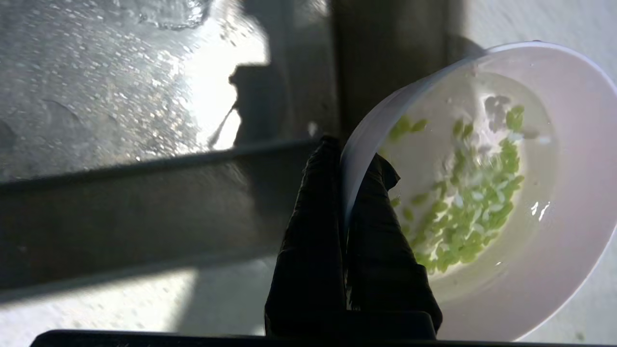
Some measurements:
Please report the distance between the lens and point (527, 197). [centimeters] 15.4 cm
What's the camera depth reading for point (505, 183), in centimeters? 15.2 cm
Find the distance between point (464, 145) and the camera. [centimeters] 14.6 cm
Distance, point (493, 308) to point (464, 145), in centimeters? 8.1 cm
